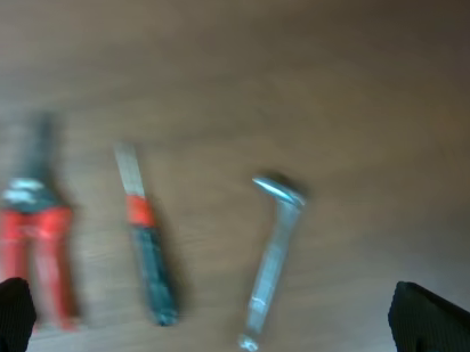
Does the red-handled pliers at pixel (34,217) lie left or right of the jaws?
Left, judging by the image.

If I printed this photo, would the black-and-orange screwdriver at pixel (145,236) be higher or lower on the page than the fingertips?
The black-and-orange screwdriver at pixel (145,236) is higher in the photo.

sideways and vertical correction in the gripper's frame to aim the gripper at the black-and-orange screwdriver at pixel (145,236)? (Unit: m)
You'd move 0.052 meters to the left and 0.097 meters down.

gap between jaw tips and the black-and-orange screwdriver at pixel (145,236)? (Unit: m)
0.194 meters in a straight line.

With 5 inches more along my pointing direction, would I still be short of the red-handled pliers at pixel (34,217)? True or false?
True.

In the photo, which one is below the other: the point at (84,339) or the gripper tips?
The point at (84,339) appears below the gripper tips in the photo.

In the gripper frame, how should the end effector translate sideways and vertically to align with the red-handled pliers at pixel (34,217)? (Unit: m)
Aligning the claw with the red-handled pliers at pixel (34,217) in the gripper's frame takes 0.140 meters to the left and 0.087 meters down.

